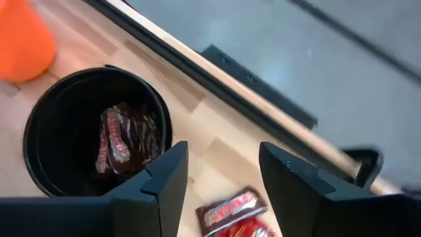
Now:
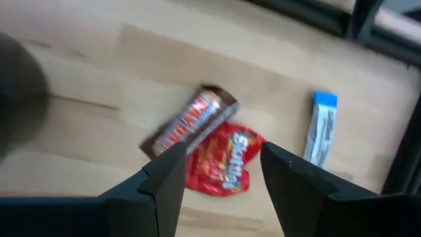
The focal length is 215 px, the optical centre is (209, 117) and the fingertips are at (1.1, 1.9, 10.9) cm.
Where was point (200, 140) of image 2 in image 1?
[236, 222]
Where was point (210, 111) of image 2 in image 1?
[248, 205]
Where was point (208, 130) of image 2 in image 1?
[242, 216]
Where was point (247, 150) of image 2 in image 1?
out of view
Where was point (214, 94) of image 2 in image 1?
[254, 195]
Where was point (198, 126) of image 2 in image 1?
[237, 211]
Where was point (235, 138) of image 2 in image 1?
[258, 232]
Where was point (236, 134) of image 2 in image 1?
[260, 229]
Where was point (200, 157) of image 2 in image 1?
[231, 234]
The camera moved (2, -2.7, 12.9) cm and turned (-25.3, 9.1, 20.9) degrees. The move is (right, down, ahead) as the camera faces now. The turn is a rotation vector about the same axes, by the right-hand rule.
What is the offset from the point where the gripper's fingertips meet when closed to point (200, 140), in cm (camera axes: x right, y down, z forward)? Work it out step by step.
In image 1: (236, 222)
Lens distortion: small
With the camera's turn undone = (236, 222) rotated by (25.3, -9.1, -20.9) degrees = (217, 112)
Disparity in y = 112 - 140 = -28 px
Pixels from centre = 112 - 117 = -5 px
Depth = (focal length * move down - pixels from centre * move ahead) / disparity = (215 * (-2.7) - (-5) * 12.9) / (-28) = (-580.5 - (-64.5)) / (-28) = -516 / (-28) = 18.4 cm
Right of the camera = (x - centre x) * depth / focal length = (200 - 209) * 18.4 / 215 = -0.8 cm
Down from the camera = (y - centre y) * depth / focal length = (140 - 117) * 18.4 / 215 = 2.0 cm
Offset = (right, down, depth) - fingertips = (-0.8, 2.0, 18.4) - (1.1, 1.9, 10.9) = (-1.9, 0.1, 7.5) cm
Is that point where the fingertips would close? no
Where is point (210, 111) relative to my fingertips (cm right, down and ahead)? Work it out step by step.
In image 1: (248, 205)
Lens distortion: small
With the camera's turn undone = (248, 205) rotated by (25.3, -9.1, -20.9) degrees = (222, 95)
Disparity in y = 95 - 111 = -16 px
Pixels from centre = 95 - 117 = -22 px
Depth = (focal length * move down - pixels from centre * move ahead) / disparity = (215 * (-2.7) - (-22) * 12.9) / (-16) = (-580.5 - (-283.8)) / (-16) = -296.7 / (-16) = 18.5 cm
Right of the camera = (x - centre x) * depth / focal length = (210 - 209) * 18.5 / 215 = 0.1 cm
Down from the camera = (y - centre y) * depth / focal length = (111 - 117) * 18.5 / 215 = -0.5 cm
Offset = (right, down, depth) - fingertips = (0.1, -0.5, 18.5) - (1.1, 1.9, 10.9) = (-1.0, -2.4, 7.6) cm
Is that point where the fingertips would close? no
